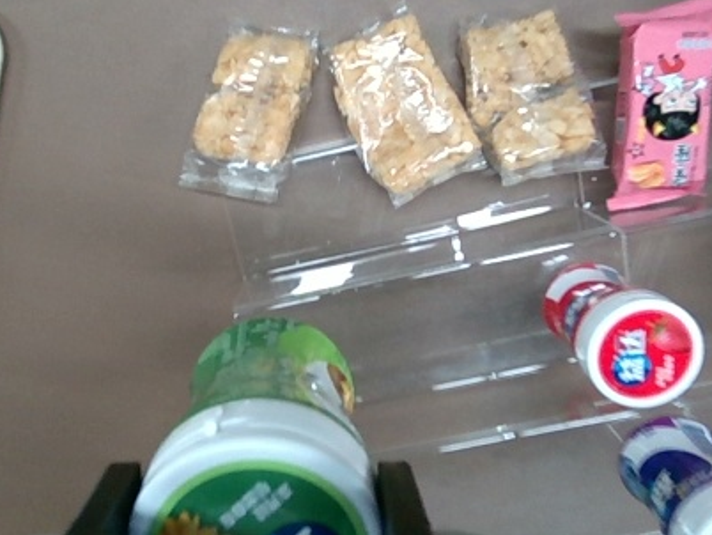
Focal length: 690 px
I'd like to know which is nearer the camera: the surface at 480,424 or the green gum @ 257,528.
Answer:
The green gum @ 257,528 sits closer.
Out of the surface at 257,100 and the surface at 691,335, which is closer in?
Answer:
The surface at 691,335.
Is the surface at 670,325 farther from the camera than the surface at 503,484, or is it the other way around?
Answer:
Farther: the surface at 503,484
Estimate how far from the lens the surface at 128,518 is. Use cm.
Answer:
Around 13 cm.
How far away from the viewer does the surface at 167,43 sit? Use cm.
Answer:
Maybe 46 cm.
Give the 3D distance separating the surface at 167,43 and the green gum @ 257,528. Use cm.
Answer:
It comes to 40 cm.
